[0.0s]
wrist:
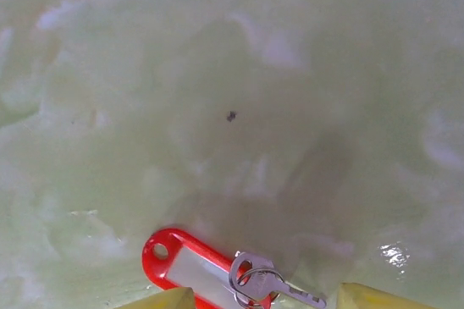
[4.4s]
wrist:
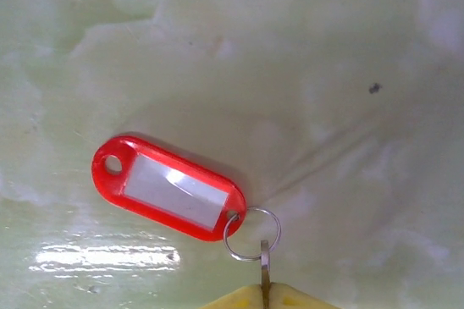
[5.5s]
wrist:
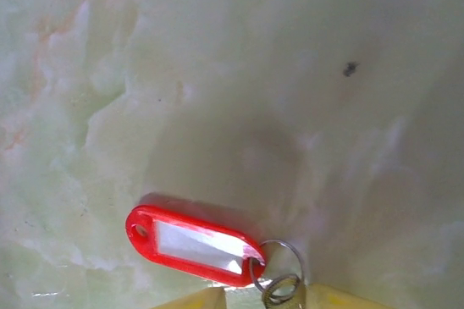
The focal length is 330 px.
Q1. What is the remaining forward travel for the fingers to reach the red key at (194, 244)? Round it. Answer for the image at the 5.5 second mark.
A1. Around 0.02 m to go.

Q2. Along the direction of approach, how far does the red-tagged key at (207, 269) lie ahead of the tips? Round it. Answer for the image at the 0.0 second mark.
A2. 0.02 m ahead.

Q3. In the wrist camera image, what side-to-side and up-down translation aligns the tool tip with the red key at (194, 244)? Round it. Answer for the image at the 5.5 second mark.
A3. Jog 0.02 m to the left and 0.01 m up.

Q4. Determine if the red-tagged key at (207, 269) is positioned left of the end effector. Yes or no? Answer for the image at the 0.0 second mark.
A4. yes

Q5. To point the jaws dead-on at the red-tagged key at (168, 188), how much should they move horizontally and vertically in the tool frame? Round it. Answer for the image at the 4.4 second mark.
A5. 0.03 m to the left and 0.02 m up to line up with the red-tagged key at (168, 188).

